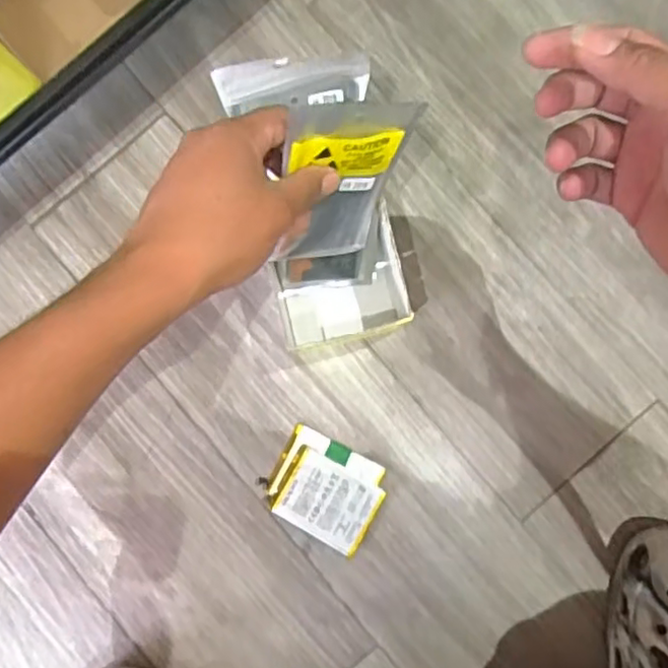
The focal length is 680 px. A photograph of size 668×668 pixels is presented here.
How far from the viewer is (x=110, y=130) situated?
0.572 m

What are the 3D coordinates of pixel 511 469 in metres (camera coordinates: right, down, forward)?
(0.145, 0.111, 0.558)

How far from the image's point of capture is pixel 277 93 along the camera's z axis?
46.4cm

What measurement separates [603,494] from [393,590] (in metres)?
0.189

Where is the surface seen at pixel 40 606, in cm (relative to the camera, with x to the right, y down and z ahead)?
(-24.3, 22.6, 56.3)

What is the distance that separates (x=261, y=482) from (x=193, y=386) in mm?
98

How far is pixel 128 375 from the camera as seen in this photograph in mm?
563

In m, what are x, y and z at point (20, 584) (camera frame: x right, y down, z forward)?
(-0.259, 0.207, 0.562)

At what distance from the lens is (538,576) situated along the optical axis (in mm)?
552

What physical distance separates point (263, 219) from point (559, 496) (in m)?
0.355

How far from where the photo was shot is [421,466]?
558 millimetres

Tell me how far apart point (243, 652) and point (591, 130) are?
1.530 feet

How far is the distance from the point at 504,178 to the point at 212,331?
0.276 metres

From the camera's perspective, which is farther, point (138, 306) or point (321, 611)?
point (321, 611)

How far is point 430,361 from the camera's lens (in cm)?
56.8

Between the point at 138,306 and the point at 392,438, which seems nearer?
the point at 138,306

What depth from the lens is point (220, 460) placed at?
1.861ft

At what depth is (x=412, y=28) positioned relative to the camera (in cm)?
57.7

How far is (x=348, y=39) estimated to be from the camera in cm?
57.8

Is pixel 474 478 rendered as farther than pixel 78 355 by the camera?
Yes

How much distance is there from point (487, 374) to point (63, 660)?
1.380 ft
